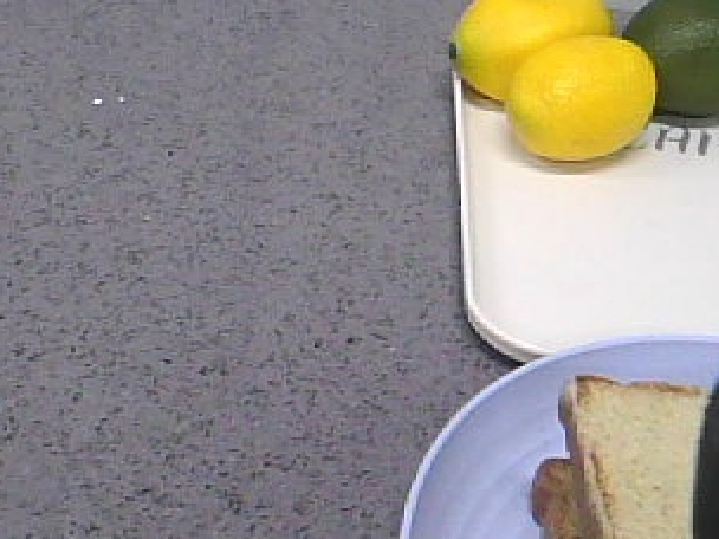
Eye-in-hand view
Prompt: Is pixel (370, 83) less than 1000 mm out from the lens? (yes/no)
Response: yes

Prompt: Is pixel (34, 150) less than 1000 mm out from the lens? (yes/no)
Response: yes

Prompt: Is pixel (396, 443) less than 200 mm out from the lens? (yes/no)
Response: no

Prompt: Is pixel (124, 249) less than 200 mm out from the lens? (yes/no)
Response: no

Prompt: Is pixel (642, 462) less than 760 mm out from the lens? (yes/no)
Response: yes

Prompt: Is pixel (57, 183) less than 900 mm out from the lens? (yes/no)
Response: yes

